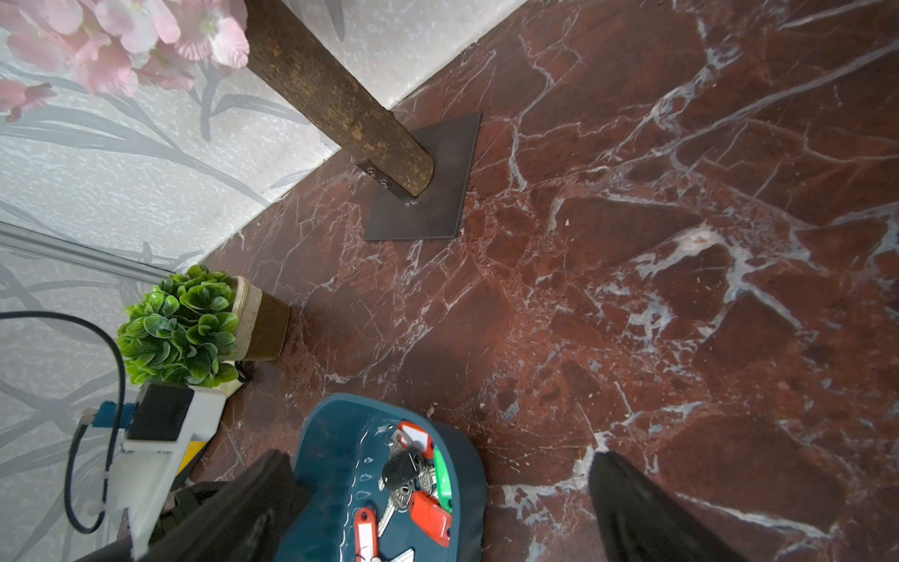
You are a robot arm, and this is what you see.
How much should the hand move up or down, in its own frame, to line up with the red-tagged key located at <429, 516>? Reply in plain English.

The gripper's vertical error to the red-tagged key located at <429, 516>, expressed in its own frame, is 184mm down.

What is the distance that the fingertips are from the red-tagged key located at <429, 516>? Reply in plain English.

The distance separating the red-tagged key located at <429, 516> from the fingertips is 205mm.

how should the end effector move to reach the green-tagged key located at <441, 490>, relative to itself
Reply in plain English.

The three-part move needed to put the fingertips on the green-tagged key located at <441, 490> is 0mm to the right, 165mm down and 95mm forward.

